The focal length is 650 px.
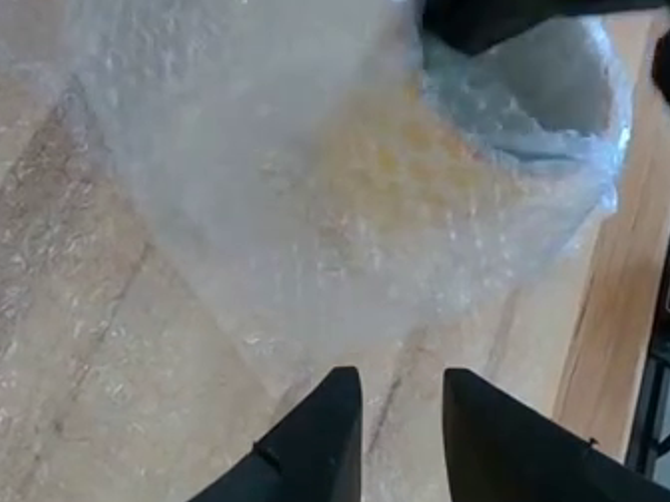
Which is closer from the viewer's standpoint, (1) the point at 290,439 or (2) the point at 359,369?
(1) the point at 290,439

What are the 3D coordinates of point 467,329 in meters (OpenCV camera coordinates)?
(0.065, 0.038, 0.311)

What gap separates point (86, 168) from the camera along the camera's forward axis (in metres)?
0.264

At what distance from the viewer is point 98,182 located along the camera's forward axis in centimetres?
26.4

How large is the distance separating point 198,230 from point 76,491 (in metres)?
0.111

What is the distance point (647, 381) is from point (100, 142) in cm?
30.2

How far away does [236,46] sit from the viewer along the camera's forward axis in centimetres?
29.9

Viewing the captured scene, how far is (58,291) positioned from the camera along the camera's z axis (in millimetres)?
246

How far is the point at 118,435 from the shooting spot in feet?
0.787

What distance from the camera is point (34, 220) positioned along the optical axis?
0.251 meters

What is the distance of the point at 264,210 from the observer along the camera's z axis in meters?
0.287

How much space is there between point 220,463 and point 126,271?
8.4 cm

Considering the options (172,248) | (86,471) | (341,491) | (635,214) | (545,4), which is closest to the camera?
(341,491)

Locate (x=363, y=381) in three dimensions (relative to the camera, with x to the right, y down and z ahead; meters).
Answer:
(0.013, 0.058, 0.283)

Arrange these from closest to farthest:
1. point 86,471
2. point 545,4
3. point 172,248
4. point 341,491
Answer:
point 341,491 → point 545,4 → point 86,471 → point 172,248

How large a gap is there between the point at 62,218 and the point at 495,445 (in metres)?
0.222

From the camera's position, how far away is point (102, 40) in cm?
28.1

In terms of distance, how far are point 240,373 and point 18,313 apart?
86mm

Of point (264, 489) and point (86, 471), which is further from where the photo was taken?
point (86, 471)

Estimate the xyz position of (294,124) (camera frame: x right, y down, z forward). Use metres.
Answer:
(-0.018, -0.056, 0.295)

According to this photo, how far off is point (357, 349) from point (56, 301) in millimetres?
125

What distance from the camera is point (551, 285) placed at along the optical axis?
0.339 m

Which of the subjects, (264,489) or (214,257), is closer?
(264,489)
